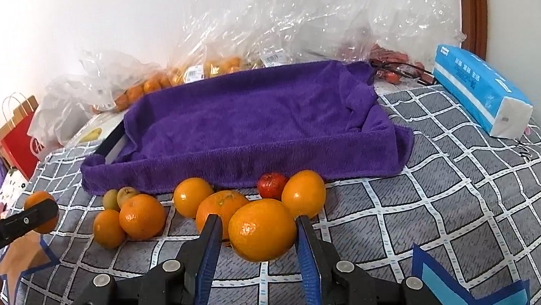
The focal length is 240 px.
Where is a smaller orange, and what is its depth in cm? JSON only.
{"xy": [110, 235], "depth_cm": 16.3}
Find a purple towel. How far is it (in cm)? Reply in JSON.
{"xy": [227, 131], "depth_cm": 27.7}
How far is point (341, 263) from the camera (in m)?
0.076
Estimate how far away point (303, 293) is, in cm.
12.1
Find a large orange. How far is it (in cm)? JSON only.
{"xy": [263, 228], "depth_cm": 10.4}
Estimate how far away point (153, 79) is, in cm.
47.2
